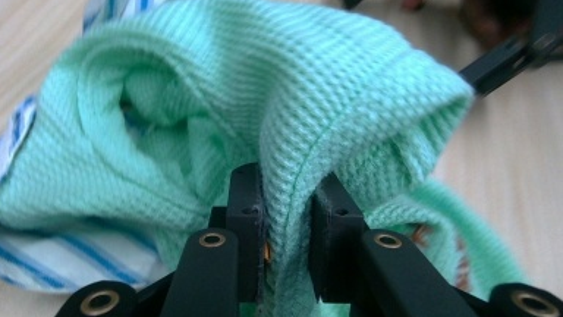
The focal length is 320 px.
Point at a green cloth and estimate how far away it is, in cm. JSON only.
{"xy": [248, 78], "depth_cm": 9.5}
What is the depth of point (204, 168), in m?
0.107
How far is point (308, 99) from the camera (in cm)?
8.5
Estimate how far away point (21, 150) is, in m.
0.099
